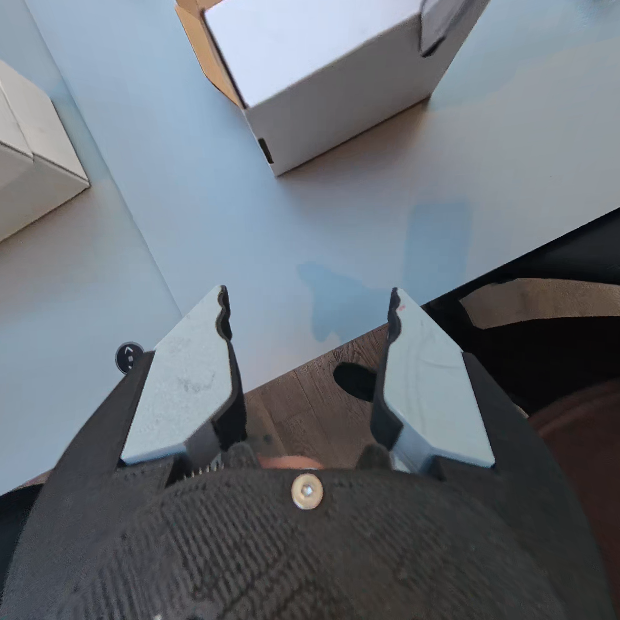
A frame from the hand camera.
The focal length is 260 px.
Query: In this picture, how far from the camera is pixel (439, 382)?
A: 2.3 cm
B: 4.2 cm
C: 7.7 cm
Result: C
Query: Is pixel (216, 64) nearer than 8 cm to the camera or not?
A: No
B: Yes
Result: A
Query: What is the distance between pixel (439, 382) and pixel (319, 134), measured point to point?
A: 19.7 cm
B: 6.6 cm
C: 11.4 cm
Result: A
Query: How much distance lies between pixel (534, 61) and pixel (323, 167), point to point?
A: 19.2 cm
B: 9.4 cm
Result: A
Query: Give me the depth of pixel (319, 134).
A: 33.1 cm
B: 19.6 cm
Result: B
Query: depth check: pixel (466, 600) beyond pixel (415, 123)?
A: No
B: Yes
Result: A
